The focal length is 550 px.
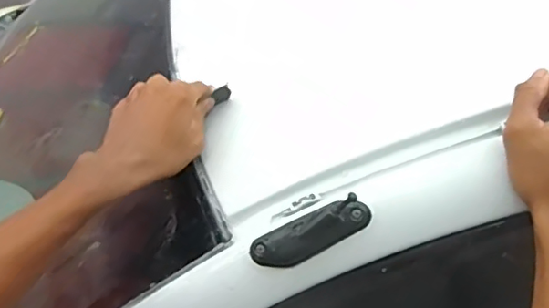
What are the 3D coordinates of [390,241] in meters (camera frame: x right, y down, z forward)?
(0.093, 0.071, 0.440)

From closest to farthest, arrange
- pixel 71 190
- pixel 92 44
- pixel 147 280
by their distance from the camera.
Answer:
1. pixel 71 190
2. pixel 147 280
3. pixel 92 44

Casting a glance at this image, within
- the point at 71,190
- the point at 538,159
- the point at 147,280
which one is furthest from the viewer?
the point at 147,280

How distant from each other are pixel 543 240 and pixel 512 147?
70mm

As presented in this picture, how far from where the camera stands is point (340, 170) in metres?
0.470

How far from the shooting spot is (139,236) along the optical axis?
519mm

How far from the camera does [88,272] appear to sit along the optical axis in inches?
20.97

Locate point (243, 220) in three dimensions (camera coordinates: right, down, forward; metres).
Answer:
(-0.027, 0.059, 0.479)

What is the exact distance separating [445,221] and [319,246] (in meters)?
0.103

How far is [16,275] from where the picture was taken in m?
0.413

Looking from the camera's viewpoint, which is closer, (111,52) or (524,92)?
(524,92)

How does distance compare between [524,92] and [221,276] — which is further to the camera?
[221,276]

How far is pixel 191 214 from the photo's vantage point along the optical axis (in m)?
0.500

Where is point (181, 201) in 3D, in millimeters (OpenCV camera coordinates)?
(-86, 45, 511)

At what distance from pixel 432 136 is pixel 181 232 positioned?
0.237m

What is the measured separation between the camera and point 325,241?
42.8 cm

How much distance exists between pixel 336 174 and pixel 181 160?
0.140 metres

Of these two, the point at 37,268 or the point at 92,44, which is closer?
the point at 37,268

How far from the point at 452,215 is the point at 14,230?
0.337 m

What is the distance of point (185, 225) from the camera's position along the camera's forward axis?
1.629ft

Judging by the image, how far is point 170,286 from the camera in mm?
465

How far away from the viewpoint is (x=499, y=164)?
17.17 inches

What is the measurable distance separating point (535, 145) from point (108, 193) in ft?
1.078
